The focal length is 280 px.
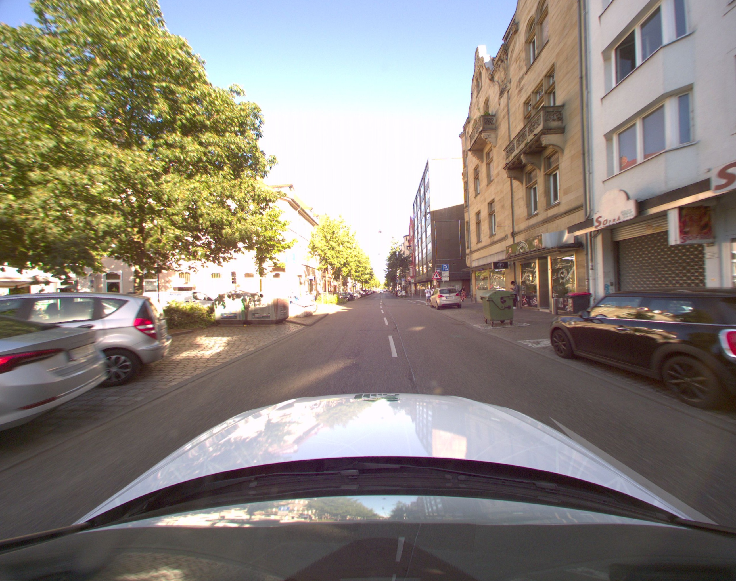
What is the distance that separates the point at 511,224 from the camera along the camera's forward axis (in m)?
17.2

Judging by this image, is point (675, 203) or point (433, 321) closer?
point (675, 203)

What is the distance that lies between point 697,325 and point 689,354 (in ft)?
1.20

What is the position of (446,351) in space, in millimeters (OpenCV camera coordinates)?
(1793, 1521, 6756)

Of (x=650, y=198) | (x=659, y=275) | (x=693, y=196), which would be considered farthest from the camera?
(x=659, y=275)

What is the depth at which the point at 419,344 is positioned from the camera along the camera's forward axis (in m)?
7.64

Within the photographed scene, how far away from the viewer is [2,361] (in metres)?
2.55

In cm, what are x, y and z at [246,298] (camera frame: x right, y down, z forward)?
(-585, 43, 1272)

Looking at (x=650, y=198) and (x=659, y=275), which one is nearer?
(x=650, y=198)

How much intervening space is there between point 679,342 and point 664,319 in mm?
389

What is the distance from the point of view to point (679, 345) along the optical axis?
350 centimetres

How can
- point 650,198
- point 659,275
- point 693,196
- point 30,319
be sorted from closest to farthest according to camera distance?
point 30,319, point 693,196, point 650,198, point 659,275

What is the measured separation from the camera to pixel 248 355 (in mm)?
6854

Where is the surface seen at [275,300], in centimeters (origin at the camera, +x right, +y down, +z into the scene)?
(-443, 53, 1247)

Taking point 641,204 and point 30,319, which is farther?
point 641,204

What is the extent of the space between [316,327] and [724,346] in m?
10.7

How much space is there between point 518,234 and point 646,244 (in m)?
6.63

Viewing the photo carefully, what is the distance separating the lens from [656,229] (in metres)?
8.59

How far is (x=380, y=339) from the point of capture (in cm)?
861

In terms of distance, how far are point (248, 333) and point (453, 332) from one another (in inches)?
295

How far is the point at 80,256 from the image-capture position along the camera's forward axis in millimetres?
7219

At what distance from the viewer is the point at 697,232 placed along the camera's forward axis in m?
6.81

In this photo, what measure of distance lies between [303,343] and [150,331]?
3.82m
